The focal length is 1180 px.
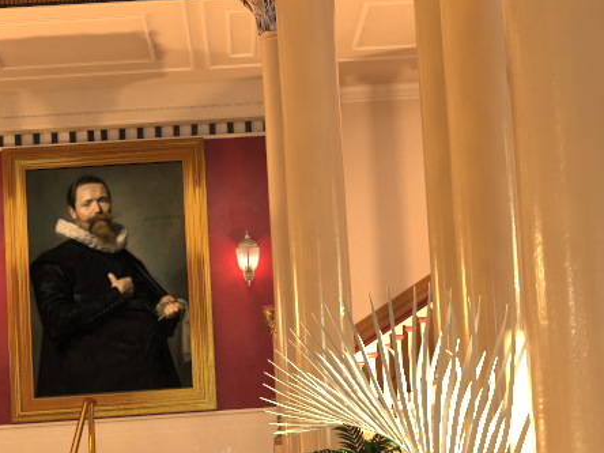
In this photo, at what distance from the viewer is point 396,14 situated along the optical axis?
12.9m

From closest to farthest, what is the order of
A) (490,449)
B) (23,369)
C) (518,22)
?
1. (518,22)
2. (490,449)
3. (23,369)

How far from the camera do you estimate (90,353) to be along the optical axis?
14648mm

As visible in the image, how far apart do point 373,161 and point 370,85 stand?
98cm

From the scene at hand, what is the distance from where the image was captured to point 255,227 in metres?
15.0

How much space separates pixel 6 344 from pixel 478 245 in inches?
388

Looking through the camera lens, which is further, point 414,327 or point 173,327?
point 173,327

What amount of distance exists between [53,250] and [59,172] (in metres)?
1.00

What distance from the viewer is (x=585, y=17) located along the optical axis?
122 centimetres

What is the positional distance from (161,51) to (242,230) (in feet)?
8.61

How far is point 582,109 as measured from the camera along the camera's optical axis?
1.22 m

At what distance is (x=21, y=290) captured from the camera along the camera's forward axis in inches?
579

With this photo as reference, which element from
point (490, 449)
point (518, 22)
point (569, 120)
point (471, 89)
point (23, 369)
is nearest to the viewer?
point (569, 120)

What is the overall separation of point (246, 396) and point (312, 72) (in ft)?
27.2

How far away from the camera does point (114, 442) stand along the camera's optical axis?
47.5 feet

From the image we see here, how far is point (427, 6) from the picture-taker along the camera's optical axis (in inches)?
280

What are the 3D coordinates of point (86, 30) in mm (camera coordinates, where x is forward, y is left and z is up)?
(12743, 2294, 2052)

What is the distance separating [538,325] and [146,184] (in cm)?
1396

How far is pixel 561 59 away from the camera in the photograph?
48.9 inches

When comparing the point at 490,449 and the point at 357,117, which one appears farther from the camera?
the point at 357,117

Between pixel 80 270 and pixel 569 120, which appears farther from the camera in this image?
pixel 80 270

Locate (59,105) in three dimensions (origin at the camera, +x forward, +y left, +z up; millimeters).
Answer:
(14768, 2998, 1474)

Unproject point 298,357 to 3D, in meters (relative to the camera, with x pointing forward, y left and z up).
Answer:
(6.79, 0.00, -0.76)
